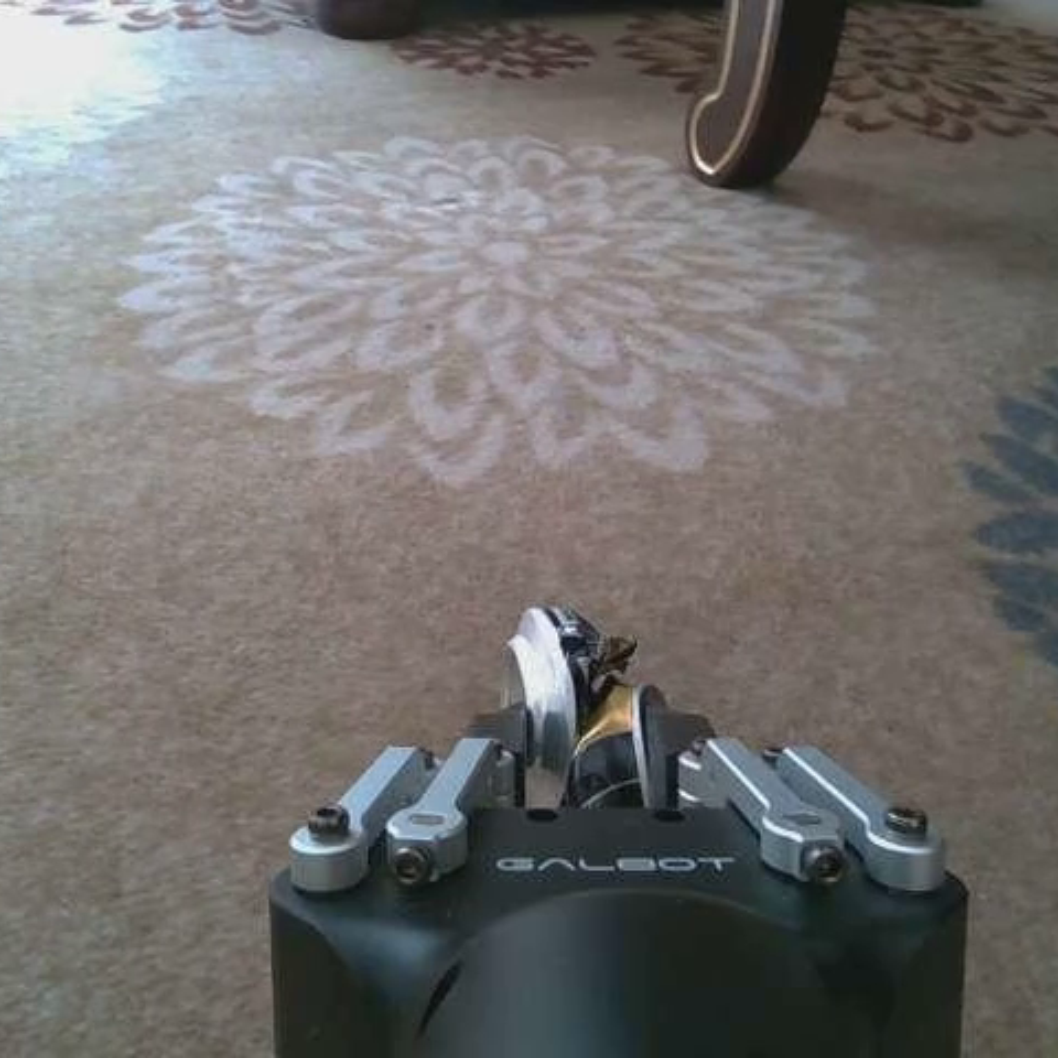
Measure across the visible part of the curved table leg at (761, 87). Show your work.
Physical size ≈ 7.4 cm
Opposite edges: (718, 73), (820, 107)
Size in pixels = √((820 - 718)² + (107 - 73)²) = 108 px
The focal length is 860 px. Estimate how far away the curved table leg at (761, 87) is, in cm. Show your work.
Depth = focal length × physical size / size in pixels = 860 × 7.4 / 108 = 58.9 cm
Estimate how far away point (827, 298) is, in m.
0.498
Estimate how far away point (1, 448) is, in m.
0.367
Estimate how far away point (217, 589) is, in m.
0.310
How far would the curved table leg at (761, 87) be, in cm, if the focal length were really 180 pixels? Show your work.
Depth = focal length × physical size / size in pixels = 180 × 7.4 / 108 = 12.3 cm
